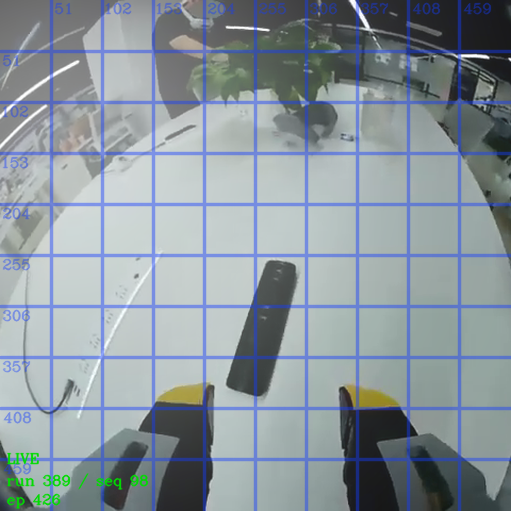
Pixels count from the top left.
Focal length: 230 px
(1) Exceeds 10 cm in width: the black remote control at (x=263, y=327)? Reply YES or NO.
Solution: NO
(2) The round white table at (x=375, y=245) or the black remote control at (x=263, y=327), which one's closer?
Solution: black remote control
